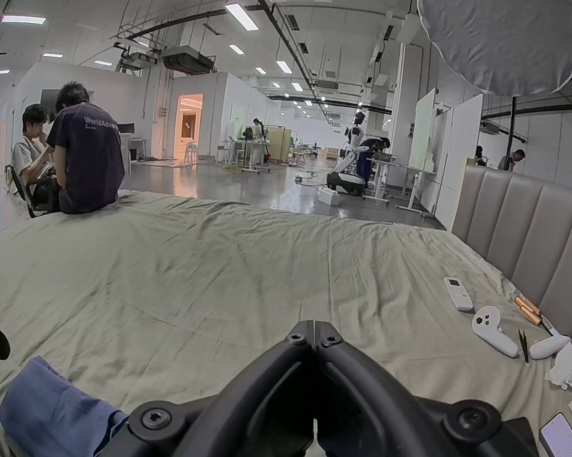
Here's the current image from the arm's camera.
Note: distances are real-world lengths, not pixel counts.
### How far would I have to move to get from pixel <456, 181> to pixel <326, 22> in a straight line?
About 5.93 m

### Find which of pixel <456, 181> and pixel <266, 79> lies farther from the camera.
Pixel <266, 79>

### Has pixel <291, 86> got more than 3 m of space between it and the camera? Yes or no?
Yes

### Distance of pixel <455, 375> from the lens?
About 0.25 m

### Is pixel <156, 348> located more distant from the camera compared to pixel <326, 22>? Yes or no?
No

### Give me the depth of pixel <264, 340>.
About 0.35 m

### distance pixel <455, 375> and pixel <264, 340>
About 0.32 m

